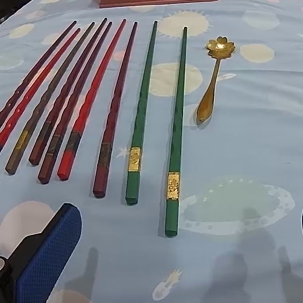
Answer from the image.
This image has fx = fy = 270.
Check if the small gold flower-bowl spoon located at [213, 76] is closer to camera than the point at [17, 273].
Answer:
no
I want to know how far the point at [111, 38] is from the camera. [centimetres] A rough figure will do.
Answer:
31cm, roughly.
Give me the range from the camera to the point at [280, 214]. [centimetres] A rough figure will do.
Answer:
Estimated at 15cm.
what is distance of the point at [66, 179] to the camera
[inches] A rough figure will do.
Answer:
Approximately 7in.
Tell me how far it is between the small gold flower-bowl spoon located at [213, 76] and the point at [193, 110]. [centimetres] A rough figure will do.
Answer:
About 5cm apart.
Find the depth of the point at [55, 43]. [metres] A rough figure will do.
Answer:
It's 0.32m away.
